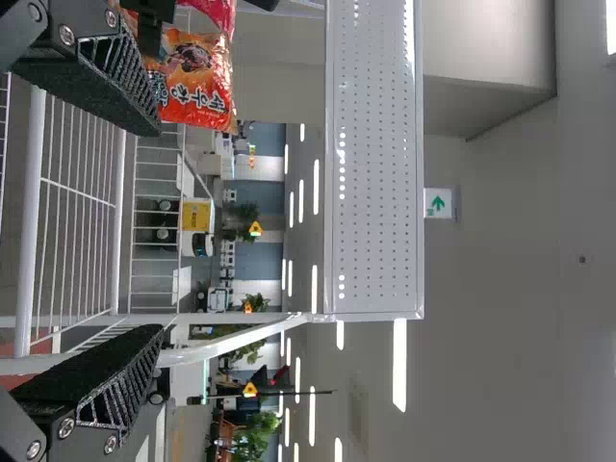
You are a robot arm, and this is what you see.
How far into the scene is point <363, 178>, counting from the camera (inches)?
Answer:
Somewhere near 27 inches.
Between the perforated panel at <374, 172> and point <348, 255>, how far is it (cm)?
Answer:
Close to 16 centimetres.
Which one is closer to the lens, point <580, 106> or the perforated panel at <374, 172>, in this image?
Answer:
Should be the perforated panel at <374, 172>.
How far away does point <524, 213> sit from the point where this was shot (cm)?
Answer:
Looks like 210 centimetres.
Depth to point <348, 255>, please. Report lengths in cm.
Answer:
Somewhere near 68 centimetres.
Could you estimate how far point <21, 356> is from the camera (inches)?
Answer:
Somewhere near 14 inches.
